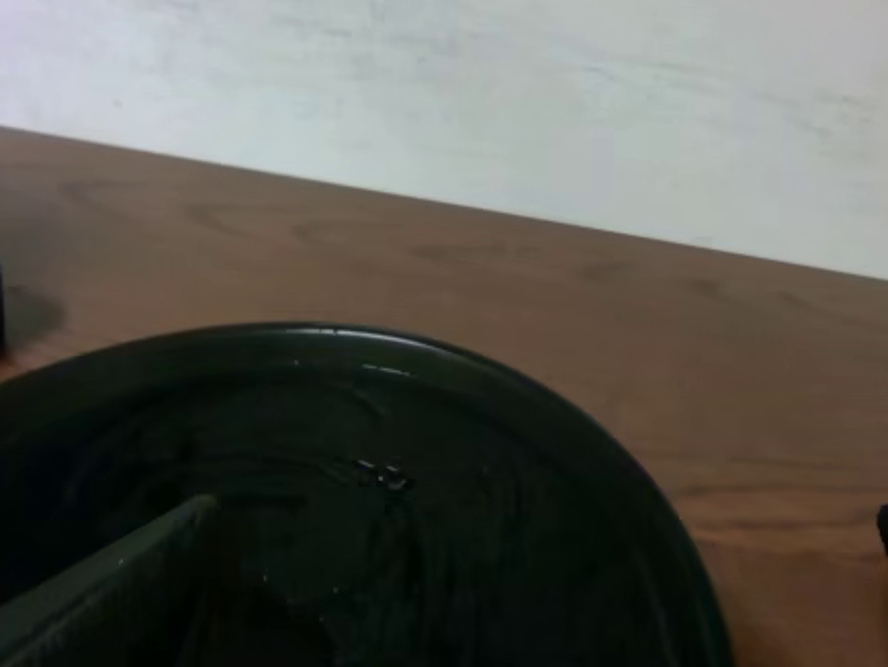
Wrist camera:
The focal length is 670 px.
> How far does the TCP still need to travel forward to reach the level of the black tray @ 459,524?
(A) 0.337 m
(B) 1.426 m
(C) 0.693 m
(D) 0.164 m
(D)
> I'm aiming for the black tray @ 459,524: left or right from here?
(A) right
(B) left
(B)
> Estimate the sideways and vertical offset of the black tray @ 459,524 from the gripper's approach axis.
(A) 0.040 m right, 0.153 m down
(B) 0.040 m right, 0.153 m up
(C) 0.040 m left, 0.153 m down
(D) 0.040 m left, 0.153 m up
(C)
